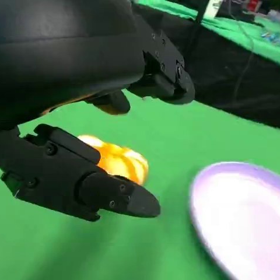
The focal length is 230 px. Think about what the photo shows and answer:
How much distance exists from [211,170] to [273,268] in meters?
0.134

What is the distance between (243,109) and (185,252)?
768 mm

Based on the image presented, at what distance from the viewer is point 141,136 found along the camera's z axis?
38.6cm

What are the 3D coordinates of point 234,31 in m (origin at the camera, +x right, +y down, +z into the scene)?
(0.354, -0.411, 0.845)

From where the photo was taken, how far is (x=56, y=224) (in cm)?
24.0

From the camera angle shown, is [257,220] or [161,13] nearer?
[257,220]

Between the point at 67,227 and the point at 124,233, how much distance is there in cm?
6.0

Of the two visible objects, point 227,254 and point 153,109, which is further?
point 153,109

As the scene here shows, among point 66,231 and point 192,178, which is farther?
point 192,178

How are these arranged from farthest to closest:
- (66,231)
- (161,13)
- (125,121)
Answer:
(161,13), (125,121), (66,231)

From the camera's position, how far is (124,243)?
239 mm

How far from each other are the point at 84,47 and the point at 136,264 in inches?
8.60

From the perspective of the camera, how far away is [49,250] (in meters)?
0.219

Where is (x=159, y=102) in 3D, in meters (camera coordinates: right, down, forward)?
(0.043, -0.079, 0.489)

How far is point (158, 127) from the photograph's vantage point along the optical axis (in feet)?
1.360

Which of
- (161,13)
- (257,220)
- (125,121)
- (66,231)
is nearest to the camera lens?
(66,231)

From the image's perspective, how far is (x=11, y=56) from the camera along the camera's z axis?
0.180 feet

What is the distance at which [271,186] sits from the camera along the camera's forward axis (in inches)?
13.42

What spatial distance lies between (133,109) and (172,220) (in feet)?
0.792

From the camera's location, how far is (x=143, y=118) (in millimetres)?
431

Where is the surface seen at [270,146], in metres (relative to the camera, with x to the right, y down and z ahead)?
(0.262, 0.012, 0.450)

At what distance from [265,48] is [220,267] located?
0.792m

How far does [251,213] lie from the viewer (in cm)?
30.1
